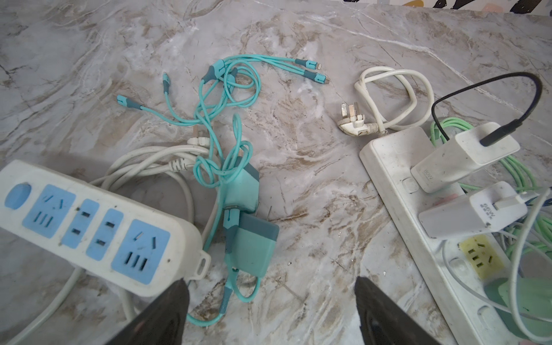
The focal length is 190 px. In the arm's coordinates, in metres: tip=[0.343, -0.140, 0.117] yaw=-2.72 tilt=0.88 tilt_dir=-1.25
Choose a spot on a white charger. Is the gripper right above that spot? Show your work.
White charger: pixel (461, 156)
Going straight down, the gripper lands at: (262, 279)
Offset right in the picture ≈ 0.166 m
Offset up in the picture ≈ 0.091 m
Picture right, in the arm's axes = (cos(yaw), sin(yaw)) = (cos(-2.72), sin(-2.72)) = (-0.912, -0.409)
Picture up, in the arm's axes = (-sin(yaw), cos(yaw)) = (0.409, -0.912)
Move = offset right * picture right + offset up * picture up = 0.166 * (-0.912, -0.409) + 0.091 * (0.409, -0.912) = (-0.114, -0.151) m
Target = tip + move = (0.343, -0.140) + (-0.114, -0.151) = (0.229, -0.291) m
Distance to move = sqrt((-0.114)^2 + (-0.151)^2) = 0.189 m
Lined up (within 0.02 m)? 0.189 >= 0.02, so no
